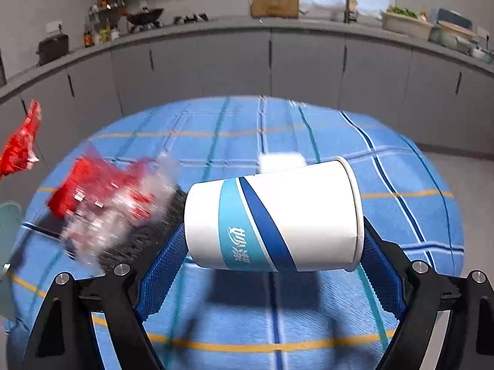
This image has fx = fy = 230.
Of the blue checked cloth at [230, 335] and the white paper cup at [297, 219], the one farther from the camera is the blue checked cloth.
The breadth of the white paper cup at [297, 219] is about 5.1 cm.
